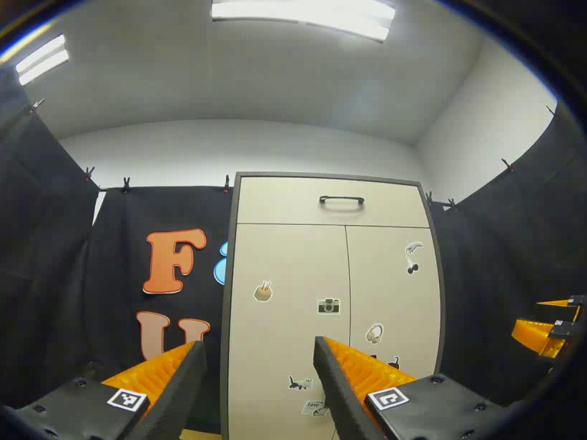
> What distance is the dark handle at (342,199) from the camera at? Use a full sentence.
The z-distance from the camera to the dark handle at (342,199) is 23.3 inches.
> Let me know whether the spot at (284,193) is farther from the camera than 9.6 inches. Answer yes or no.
yes
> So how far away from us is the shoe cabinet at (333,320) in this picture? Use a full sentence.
From the lens, the shoe cabinet at (333,320) is about 17.1 inches away.
